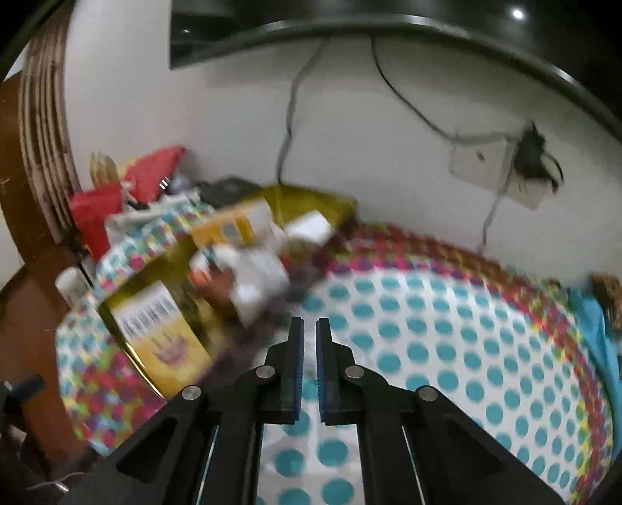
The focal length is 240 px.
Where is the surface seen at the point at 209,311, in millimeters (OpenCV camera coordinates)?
(-99, 47, 219)

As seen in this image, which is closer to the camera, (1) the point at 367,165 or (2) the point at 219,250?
(2) the point at 219,250

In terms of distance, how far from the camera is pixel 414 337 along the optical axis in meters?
0.22

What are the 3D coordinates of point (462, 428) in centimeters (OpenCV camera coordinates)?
(4.3, 4.6, 4.5)

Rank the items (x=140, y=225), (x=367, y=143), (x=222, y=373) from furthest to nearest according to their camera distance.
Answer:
1. (x=140, y=225)
2. (x=367, y=143)
3. (x=222, y=373)

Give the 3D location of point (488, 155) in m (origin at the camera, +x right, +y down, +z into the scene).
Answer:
(0.261, -0.158, 0.250)

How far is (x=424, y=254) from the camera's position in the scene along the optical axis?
0.33 metres

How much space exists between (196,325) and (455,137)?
40.6cm

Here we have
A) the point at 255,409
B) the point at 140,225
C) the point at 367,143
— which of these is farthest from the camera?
the point at 140,225

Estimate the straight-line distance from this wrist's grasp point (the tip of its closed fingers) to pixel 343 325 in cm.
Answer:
11.7

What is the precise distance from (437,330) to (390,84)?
0.34 m

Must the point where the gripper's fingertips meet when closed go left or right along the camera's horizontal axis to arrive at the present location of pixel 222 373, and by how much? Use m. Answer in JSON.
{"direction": "left", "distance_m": 0.070}

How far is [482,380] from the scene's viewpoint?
0.17 m

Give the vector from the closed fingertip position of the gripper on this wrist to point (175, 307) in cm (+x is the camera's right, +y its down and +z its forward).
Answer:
(-10.2, -0.4, 2.8)

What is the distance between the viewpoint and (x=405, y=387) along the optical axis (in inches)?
7.15

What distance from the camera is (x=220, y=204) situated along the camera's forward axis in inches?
16.23

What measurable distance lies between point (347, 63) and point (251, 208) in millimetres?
279

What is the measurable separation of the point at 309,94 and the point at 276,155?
0.14 metres

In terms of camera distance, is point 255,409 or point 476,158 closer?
point 255,409

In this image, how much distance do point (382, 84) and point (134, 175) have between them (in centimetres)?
60.6

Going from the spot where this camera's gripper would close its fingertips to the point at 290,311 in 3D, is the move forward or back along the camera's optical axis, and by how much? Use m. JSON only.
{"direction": "forward", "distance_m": 0.118}

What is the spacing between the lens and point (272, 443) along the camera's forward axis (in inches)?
5.73

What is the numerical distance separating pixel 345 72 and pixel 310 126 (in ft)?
0.38

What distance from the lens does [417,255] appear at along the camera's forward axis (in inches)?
13.05

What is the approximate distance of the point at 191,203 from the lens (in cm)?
43.2

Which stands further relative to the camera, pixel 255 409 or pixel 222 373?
pixel 222 373

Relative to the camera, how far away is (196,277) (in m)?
0.21
